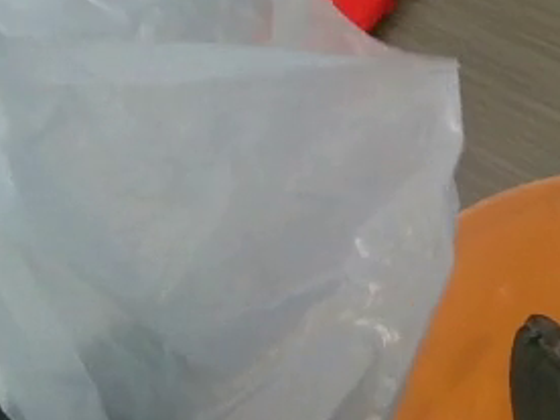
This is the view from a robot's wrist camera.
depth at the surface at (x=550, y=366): 11.7 centimeters
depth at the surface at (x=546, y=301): 43.1 centimeters
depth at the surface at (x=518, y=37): 65.6 centimeters
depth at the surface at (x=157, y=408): 11.8 centimeters
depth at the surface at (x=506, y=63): 65.5 centimeters
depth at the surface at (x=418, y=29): 71.3 centimeters
